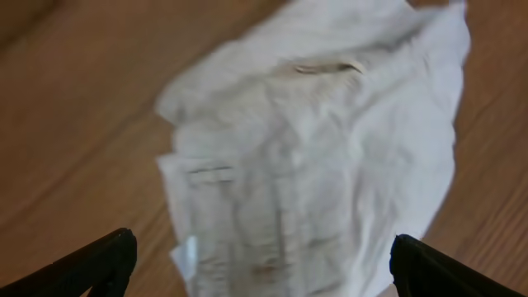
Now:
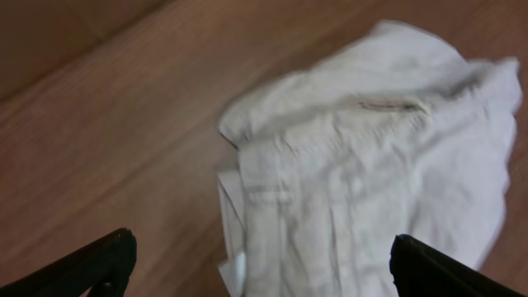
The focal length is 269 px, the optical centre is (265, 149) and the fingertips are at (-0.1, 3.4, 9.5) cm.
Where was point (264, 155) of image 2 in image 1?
[200, 134]
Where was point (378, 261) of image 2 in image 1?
[323, 234]
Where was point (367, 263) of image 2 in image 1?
[313, 237]
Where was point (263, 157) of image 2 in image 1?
[199, 136]
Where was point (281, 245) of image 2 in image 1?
[228, 225]
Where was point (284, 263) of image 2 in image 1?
[232, 243]
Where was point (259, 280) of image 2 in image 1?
[208, 261]
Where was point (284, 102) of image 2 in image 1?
[219, 76]
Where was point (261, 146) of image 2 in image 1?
[196, 125]
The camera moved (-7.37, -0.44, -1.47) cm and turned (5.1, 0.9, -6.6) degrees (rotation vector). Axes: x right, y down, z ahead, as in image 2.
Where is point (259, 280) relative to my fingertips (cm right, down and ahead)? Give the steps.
Same point in image 1: (208, 261)
Lens distortion: small
Without the rotation = (208, 261) rotated by (-5.1, -0.9, 6.6) degrees = (187, 283)
Disparity in x = 187 - 259 = -72 px
Pixels from centre = 187 - 265 = -78 px
Depth = (focal length * move right - pixels from centre * move ahead) / disparity = (269 * (-7.37) - (-78) * (-1.47)) / (-72) = (-1982.53 - 114.66) / (-72) = -2097.19 / (-72) = 29.1 cm
Right of the camera = (x - centre x) * depth / focal length = (259 - 265) * 29.1 / 269 = -0.6 cm
Down from the camera = (y - centre y) * depth / focal length = (280 - 149) * 29.1 / 269 = 14.2 cm
From the fingertips = (right, down, depth) - fingertips = (-0.6, 14.2, 29.1) - (-0.1, 3.4, 9.5) = (-0.5, 10.8, 19.6) cm
Is that point where the fingertips would close? no
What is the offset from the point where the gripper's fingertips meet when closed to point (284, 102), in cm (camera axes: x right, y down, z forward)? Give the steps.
Same point in image 1: (219, 76)
Lens distortion: small
Without the rotation = (219, 76) rotated by (-5.1, -0.9, 6.6) degrees = (223, 96)
Disparity in x = 223 - 284 = -61 px
Pixels from centre = 223 - 265 = -42 px
Depth = (focal length * move right - pixels from centre * move ahead) / disparity = (269 * (-7.37) - (-42) * (-1.47)) / (-61) = (-1982.53 - 61.74) / (-61) = -2044.27 / (-61) = 33.5 cm
Right of the camera = (x - centre x) * depth / focal length = (284 - 265) * 33.5 / 269 = 2.4 cm
Down from the camera = (y - centre y) * depth / focal length = (102 - 149) * 33.5 / 269 = -5.9 cm
From the fingertips = (right, down, depth) - fingertips = (2.4, -5.9, 33.5) - (-0.1, 3.4, 9.5) = (2.5, -9.3, 24.0) cm
Is that point where the fingertips would close? no
